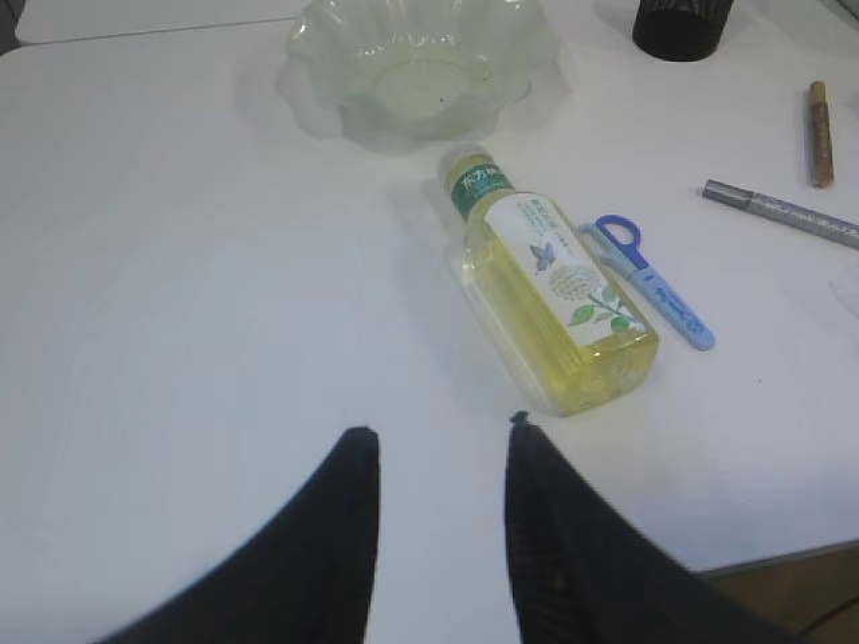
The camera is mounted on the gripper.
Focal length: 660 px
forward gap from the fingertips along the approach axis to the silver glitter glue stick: 375mm
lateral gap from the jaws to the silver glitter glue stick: right 238mm
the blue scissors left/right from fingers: right 129mm
